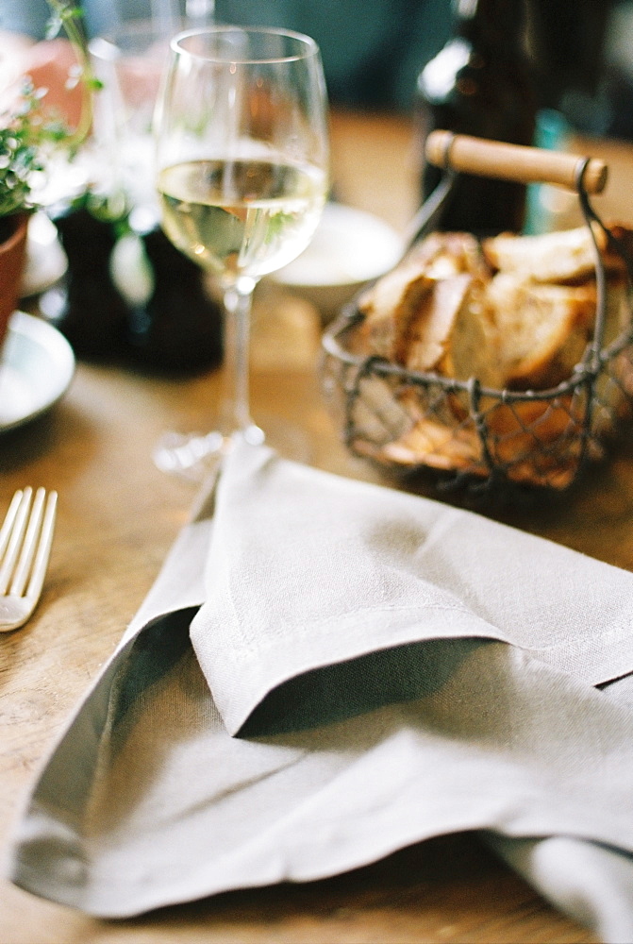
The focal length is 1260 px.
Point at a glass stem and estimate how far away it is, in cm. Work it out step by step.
Pixel: (237, 357)
Opposite edges: (235, 430), (241, 279)
Apparent size = √((241 - 235)² + (430 - 279)²) = 151 px
Physical size ≈ 7.5 cm
Distance = focal length · physical size / apparent size = 1260 · 7.5 / 151 = 62.6 cm
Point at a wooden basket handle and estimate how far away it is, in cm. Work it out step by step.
Pixel: (515, 162)
Opposite edges: (426, 147), (606, 177)
Apparent size = √((606 - 426)² + (177 - 147)²) = 182 px
Physical size ≈ 8.4 cm
Distance = focal length · physical size / apparent size = 1260 · 8.4 / 182 = 58.2 cm
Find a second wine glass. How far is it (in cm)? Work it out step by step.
Pixel: (238, 185)
Opposite edges: (200, 476), (253, 30)
Apparent size = √((253 - 200)² + (476 - 30)²) = 449 px
Physical size ≈ 20.4 cm
Distance = focal length · physical size / apparent size = 1260 · 20.4 / 449 = 57.2 cm
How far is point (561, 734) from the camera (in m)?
0.444
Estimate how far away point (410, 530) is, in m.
0.516
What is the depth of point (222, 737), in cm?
45.6
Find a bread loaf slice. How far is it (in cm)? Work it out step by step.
Pixel: (552, 255)
Opposite edges: (484, 255), (620, 257)
Apparent size = √((620 - 484)² + (257 - 255)²) = 136 px
Physical size ≈ 6.6 cm
Distance = focal length · physical size / apparent size = 1260 · 6.6 / 136 = 61.1 cm
